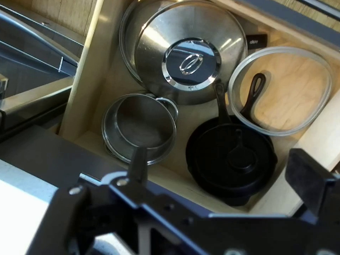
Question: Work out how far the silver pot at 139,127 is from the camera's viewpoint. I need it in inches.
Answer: 32.5 inches.

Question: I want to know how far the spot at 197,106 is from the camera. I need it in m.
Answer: 0.778 metres.

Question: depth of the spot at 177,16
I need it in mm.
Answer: 608 millimetres.

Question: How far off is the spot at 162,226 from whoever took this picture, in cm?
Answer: 8.4 centimetres.

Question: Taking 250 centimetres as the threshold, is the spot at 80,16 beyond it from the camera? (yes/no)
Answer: No.

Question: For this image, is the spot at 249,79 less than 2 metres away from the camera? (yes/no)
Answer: Yes.

